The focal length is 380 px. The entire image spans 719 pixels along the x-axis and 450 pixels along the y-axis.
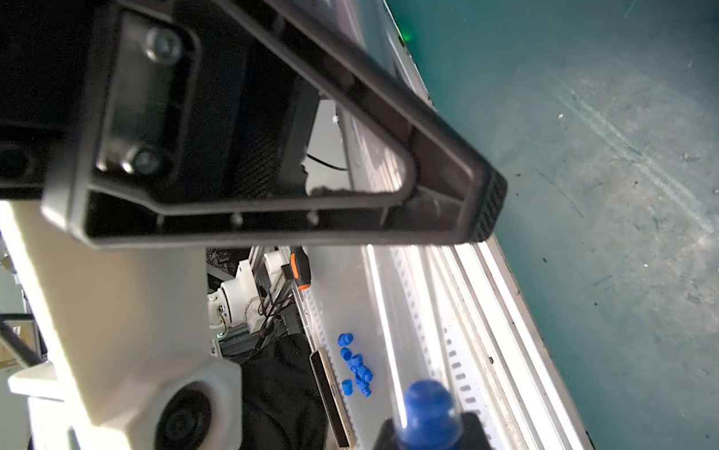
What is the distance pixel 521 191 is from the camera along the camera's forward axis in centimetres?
25.9

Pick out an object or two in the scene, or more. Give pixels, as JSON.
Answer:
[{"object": "blue stopper", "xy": [427, 408]}]

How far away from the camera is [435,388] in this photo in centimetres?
8.2

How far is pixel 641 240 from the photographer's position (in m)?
0.190

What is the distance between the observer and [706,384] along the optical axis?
17.3 cm

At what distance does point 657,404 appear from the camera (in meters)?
0.198

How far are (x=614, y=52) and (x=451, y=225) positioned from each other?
192mm

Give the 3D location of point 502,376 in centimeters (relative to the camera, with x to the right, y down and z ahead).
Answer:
(12.3, 11.9, 30.9)

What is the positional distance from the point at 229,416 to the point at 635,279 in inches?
8.35

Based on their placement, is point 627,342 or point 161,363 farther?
point 627,342

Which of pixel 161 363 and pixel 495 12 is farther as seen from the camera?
pixel 495 12

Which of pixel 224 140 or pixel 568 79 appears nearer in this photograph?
pixel 224 140

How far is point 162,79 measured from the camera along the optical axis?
0.081 meters

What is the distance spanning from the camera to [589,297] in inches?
8.84

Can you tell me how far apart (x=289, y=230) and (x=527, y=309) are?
246 mm

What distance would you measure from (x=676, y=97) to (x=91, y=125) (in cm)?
22.5

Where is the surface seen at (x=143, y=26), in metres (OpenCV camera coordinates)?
(-0.038, -0.034, 0.077)

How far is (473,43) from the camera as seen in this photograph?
27.4cm
